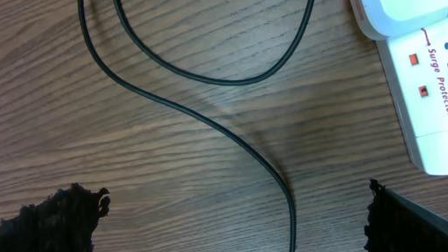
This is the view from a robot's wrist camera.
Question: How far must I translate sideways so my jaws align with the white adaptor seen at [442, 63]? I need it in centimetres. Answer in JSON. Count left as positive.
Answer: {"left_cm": -13.4}

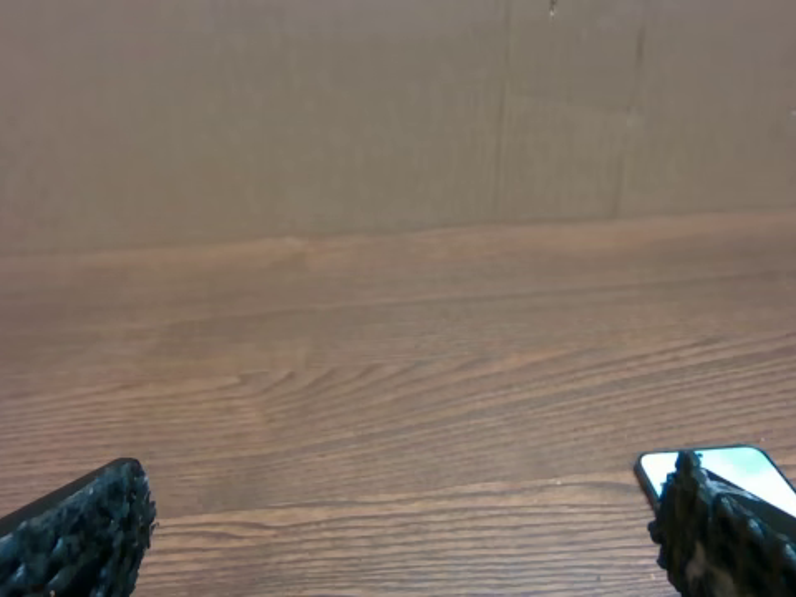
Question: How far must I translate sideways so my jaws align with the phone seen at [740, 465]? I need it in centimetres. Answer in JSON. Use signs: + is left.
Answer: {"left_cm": -18.2}

